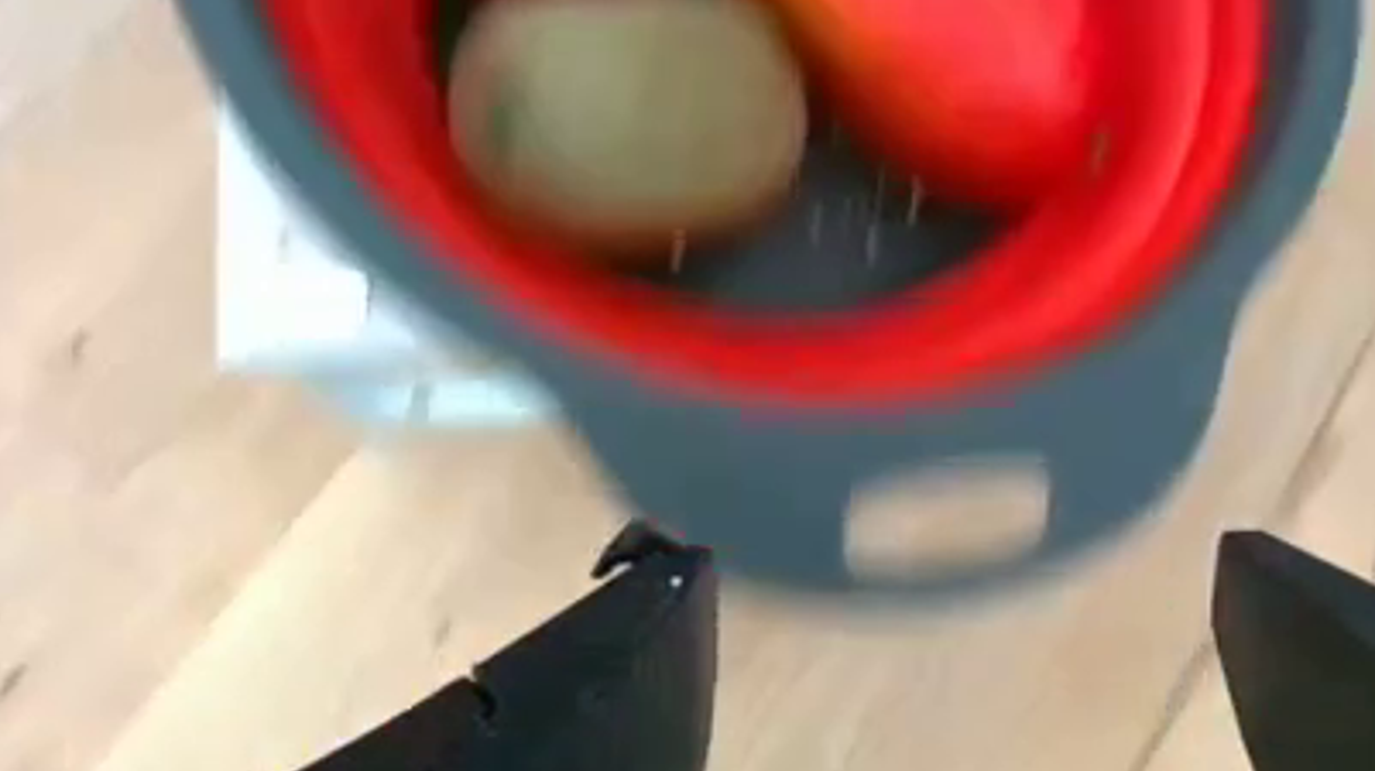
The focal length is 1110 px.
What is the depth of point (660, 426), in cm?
15.9
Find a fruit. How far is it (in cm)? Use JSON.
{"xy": [625, 94], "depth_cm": 18.0}
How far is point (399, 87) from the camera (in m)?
0.181
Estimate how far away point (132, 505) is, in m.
0.331
